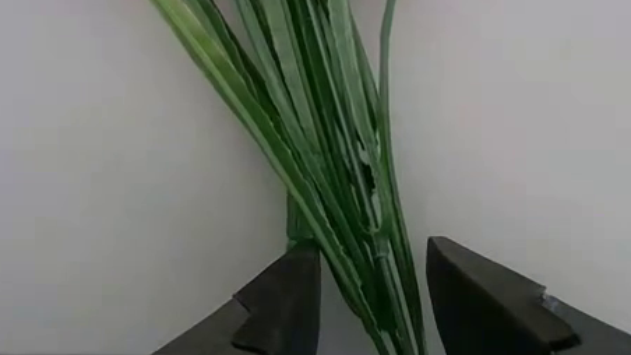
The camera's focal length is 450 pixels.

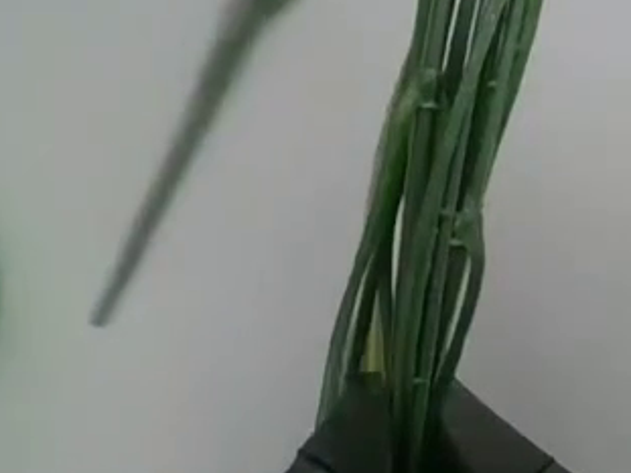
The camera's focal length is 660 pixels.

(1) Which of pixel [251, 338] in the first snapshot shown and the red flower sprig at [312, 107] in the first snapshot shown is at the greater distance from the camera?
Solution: the red flower sprig at [312, 107] in the first snapshot shown
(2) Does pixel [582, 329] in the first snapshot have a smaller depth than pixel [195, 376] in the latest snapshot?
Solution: yep
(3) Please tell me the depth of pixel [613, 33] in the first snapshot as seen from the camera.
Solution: roughly 122 millimetres
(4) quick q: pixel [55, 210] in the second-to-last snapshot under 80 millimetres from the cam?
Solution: nope
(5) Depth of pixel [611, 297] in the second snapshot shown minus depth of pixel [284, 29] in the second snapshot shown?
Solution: roughly -39 millimetres
